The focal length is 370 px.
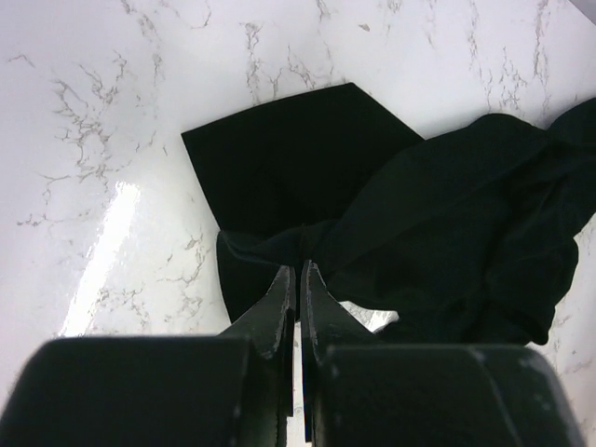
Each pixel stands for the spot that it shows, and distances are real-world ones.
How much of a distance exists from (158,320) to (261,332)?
277 mm

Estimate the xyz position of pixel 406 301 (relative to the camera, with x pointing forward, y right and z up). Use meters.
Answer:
(0.386, 0.109, -0.081)

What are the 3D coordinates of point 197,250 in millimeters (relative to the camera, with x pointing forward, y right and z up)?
(325, -94, -23)

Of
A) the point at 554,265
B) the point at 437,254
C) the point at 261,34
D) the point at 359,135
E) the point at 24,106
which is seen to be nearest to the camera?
the point at 24,106

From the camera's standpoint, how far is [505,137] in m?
0.404

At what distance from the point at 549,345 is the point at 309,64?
0.482 meters

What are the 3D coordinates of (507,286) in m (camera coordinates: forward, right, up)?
(0.429, 0.242, -0.073)

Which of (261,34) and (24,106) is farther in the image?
(261,34)

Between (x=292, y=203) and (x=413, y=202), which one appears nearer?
(x=292, y=203)

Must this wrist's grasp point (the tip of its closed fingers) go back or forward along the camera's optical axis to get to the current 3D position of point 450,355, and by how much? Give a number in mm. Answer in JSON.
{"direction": "back", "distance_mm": 116}

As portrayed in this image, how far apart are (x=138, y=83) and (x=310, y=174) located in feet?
0.543

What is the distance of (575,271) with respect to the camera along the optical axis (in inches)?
19.43

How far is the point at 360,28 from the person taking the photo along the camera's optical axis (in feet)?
1.155

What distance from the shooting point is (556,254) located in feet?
1.439

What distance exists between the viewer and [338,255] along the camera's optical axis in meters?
0.352

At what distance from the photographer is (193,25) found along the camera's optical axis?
0.994 feet

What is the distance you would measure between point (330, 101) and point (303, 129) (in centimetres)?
3.9

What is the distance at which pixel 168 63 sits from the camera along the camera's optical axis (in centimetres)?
30.0

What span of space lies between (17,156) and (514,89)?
0.499 metres

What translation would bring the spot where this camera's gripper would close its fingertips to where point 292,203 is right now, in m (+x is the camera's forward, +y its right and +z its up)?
(0.198, -0.008, 0.039)

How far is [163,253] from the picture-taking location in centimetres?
31.6

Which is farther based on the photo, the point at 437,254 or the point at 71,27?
the point at 437,254

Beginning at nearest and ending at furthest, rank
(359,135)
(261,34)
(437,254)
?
(261,34), (359,135), (437,254)

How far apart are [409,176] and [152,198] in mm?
248

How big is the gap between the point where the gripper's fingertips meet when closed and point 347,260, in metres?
0.219

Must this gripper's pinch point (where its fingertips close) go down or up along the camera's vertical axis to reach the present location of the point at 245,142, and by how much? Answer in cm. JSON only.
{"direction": "up", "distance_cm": 9.2}

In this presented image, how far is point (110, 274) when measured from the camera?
304 millimetres
